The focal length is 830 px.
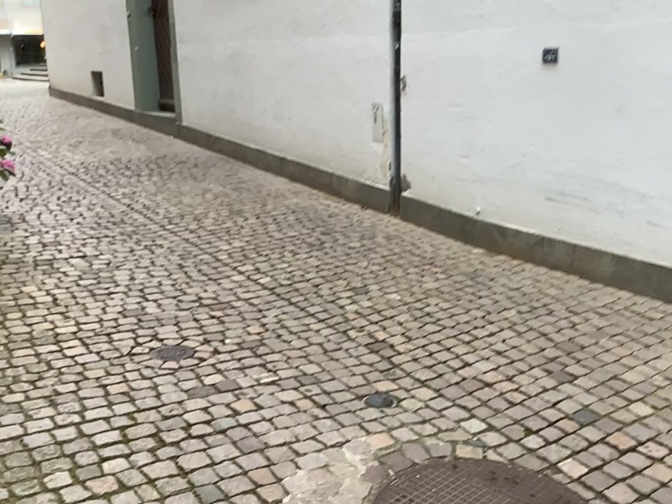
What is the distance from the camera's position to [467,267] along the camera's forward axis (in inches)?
191

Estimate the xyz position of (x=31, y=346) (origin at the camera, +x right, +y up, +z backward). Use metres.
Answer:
(-1.35, -0.42, -3.80)

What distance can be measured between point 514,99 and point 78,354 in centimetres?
280

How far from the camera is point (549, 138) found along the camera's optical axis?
4700 millimetres

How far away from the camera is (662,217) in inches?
163

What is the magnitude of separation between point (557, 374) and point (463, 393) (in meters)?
0.44

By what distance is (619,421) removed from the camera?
3.10 metres

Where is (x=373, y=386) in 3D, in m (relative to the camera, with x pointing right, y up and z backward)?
(0.15, -0.56, -3.47)

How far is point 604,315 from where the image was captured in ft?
13.4

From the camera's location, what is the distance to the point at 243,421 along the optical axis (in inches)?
123

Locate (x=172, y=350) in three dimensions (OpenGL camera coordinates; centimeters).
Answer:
(-73, -44, -379)

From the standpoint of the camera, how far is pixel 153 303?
441 cm

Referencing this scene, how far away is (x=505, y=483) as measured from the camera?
2.75 m

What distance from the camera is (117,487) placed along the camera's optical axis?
2662 millimetres
